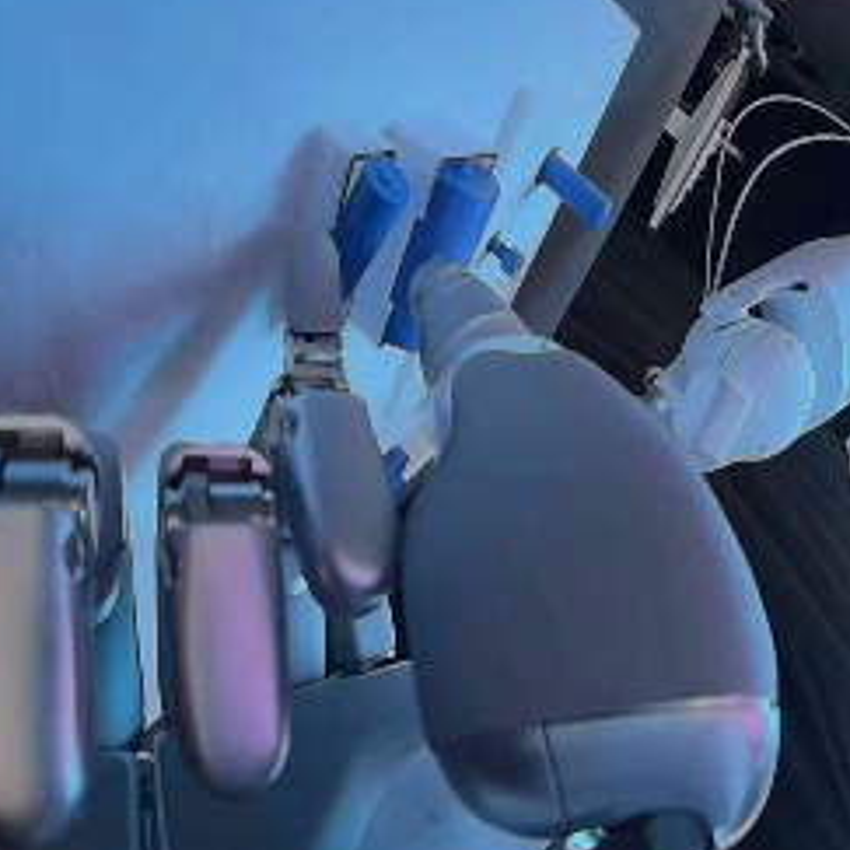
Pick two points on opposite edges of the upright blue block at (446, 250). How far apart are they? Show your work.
Physical size ≈ 2.2 cm
Edge pixels: (410, 236), (471, 261)
Apparent size = √((471 − 410)² + (261 − 236)²) = 66 px
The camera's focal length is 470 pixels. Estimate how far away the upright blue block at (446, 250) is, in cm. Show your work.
Distance from the camera = focal length × physical size / apparent size = 470 × 2.2 / 66 = 15.7 cm
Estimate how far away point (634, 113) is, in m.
0.38
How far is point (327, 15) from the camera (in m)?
0.10
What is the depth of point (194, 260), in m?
0.11
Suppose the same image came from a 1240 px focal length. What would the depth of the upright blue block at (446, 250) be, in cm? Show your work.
Distance from the camera = focal length × physical size / apparent size = 1240 × 2.2 / 66 = 41.3 cm
